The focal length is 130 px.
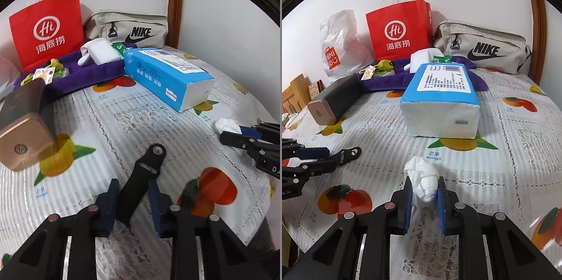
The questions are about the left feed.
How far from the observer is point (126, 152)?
0.15 metres

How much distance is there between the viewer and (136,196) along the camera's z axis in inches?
4.54

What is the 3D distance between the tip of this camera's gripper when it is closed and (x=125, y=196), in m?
0.02

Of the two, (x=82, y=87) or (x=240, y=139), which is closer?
(x=240, y=139)

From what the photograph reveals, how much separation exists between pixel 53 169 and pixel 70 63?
1.126ft

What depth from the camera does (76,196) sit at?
0.364ft

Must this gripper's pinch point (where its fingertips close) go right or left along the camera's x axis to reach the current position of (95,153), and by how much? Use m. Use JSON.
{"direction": "left", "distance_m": 0.044}

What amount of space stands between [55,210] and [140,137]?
0.420ft

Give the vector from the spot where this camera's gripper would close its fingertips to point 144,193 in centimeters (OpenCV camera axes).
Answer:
(1.1, 0.7, -0.8)

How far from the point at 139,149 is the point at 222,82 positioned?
344 mm

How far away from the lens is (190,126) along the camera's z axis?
0.18 meters

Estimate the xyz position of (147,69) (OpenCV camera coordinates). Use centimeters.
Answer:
(1.4, -11.7, 19.6)

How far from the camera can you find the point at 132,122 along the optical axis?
175 mm

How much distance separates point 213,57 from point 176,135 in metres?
0.60

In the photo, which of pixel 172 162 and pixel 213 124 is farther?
pixel 213 124

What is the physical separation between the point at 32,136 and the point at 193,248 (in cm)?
16.1

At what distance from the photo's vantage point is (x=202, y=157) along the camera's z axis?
0.490 ft

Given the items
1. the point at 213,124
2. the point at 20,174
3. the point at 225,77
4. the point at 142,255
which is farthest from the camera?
the point at 225,77

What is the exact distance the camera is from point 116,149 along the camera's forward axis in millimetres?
148

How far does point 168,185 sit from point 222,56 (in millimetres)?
650

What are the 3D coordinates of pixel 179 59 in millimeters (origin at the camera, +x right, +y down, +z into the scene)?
(75, -152, 207)

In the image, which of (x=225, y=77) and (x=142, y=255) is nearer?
(x=142, y=255)

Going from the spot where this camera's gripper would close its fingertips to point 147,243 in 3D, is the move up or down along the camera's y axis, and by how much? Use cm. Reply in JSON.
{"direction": "down", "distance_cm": 4.7}

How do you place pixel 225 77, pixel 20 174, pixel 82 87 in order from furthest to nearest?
1. pixel 225 77
2. pixel 82 87
3. pixel 20 174

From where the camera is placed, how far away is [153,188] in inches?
4.05

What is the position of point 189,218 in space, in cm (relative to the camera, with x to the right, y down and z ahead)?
(3.0, 4.5, 6.4)

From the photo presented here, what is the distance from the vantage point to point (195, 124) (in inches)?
7.16
